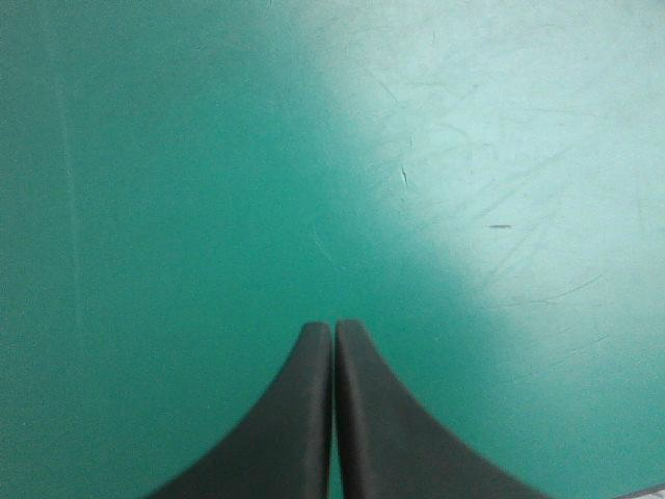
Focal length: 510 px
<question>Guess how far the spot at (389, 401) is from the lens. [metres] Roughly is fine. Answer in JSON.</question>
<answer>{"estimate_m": 0.08}</answer>
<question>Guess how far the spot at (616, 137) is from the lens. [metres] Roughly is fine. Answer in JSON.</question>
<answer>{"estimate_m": 0.24}</answer>
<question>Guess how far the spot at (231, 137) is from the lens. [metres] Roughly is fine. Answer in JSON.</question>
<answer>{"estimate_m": 0.27}</answer>
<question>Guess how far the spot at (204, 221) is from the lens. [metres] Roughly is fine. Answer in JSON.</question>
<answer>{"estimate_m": 0.27}</answer>
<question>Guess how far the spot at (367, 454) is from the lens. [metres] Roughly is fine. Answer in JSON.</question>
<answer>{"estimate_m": 0.07}</answer>
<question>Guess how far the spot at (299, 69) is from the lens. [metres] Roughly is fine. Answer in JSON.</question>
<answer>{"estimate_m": 0.27}</answer>
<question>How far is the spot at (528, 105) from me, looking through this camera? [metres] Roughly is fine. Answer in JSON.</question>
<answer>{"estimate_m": 0.25}</answer>
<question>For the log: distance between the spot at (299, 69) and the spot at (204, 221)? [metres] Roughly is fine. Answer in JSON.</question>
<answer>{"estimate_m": 0.10}</answer>
